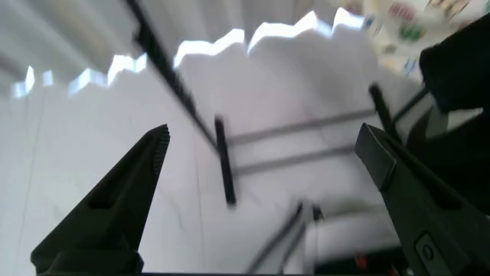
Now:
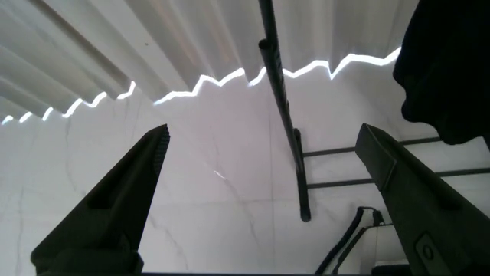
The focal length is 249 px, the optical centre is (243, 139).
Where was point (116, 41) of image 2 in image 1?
out of view
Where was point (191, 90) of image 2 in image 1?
[104, 76]
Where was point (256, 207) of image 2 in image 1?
[182, 196]
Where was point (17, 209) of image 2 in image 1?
out of view
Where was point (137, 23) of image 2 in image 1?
out of view
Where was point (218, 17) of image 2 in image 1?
out of view
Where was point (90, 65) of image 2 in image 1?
out of view
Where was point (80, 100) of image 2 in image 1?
out of view
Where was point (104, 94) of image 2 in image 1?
out of view
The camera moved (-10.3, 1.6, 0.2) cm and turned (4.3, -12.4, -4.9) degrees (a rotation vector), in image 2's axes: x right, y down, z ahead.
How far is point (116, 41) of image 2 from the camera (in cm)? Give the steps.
Same point in image 1: out of view, so can't triangulate
Estimated depth ≈ 107.1 cm
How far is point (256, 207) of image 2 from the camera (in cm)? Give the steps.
Same point in image 1: (182, 196)
Lens distortion: small
With the camera's turn undone = (182, 196) rotated by (-4.3, 12.4, 4.9) degrees = (231, 211)
Shift in x = 231 - 256 = -25 px
Pixels from centre = 231 - 243 = -12 px
Depth = (focal length · move right - pixels from centre · move ahead) / shift = (249 · (-10.3) - (-12) · 0.2) / (-25) = (-2564.7 - (-2.4)) / (-25) = -2562.3 / (-25) = 102.5 cm
